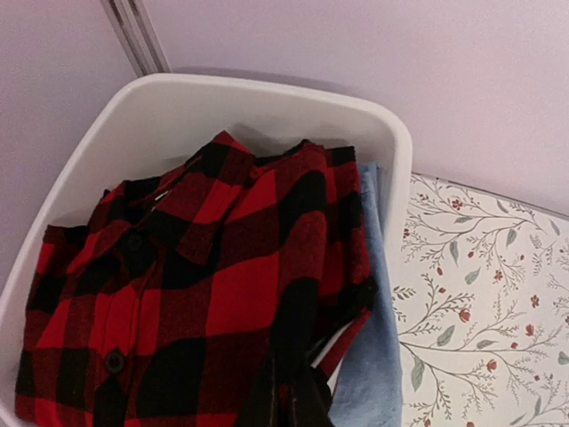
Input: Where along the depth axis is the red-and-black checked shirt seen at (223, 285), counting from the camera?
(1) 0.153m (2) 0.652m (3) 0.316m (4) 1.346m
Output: (1)
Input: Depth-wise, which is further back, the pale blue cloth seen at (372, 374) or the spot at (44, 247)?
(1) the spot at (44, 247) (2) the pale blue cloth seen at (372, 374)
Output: (1)
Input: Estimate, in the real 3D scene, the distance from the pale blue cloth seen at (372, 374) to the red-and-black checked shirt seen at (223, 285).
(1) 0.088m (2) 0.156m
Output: (1)
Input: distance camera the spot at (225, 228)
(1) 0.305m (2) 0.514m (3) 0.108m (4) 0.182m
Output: (4)
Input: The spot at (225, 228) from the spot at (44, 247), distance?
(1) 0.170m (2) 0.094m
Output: (1)
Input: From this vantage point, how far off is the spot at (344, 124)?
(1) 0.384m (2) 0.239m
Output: (2)
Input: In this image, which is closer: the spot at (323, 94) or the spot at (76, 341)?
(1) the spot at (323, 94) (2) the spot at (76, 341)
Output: (2)
